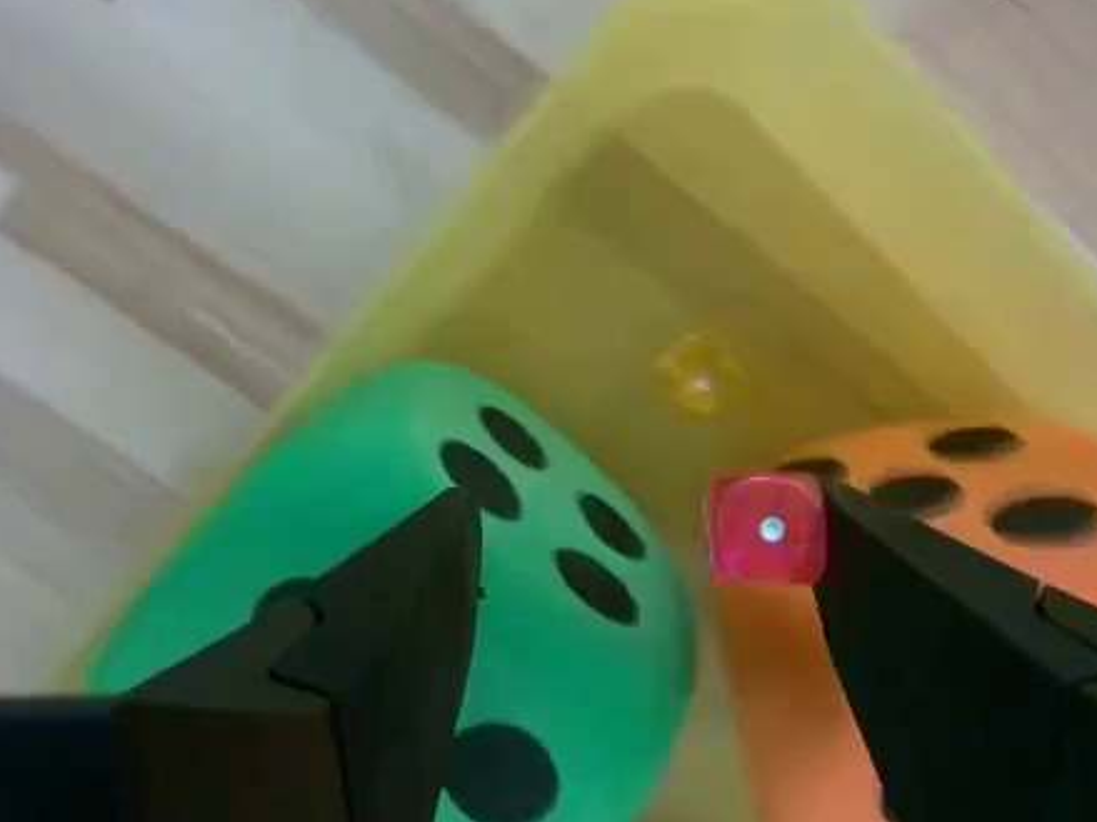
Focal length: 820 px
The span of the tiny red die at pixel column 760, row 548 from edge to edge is 1.5 cm.
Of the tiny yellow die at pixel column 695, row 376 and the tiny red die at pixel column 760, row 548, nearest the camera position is the tiny red die.
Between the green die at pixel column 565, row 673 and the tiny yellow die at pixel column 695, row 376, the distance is 8.4 cm.
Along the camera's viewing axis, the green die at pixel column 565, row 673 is 11.6 cm out.
